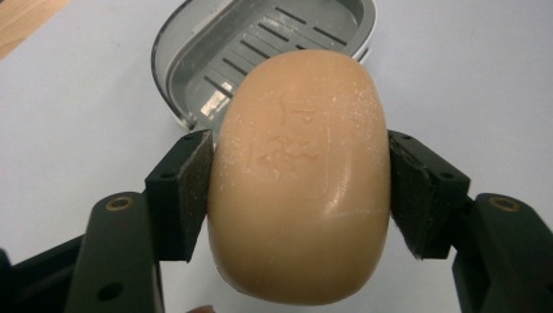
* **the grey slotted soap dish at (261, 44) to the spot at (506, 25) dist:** 196 mm.
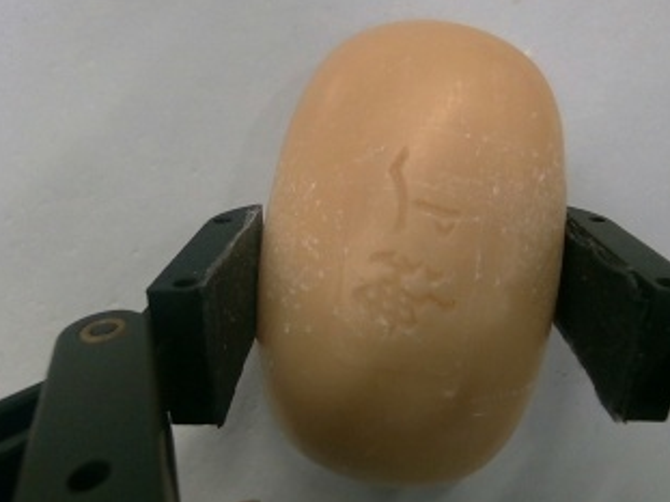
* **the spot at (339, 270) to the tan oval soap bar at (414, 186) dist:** 19 mm.
